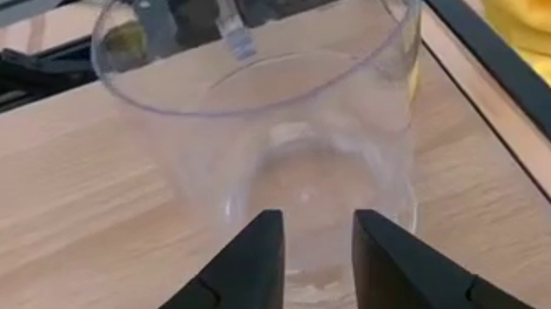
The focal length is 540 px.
From where this photo was taken, how far away is the surface at (65, 95)?
=> 23.9 cm
Estimate, in the real 3D scene, the distance from the surface at (435, 142) to the surface at (446, 178).
=> 1.6 cm
Depth order question: does the surface at (268, 236) come after the surface at (516, 40) going away from the camera?
=> No
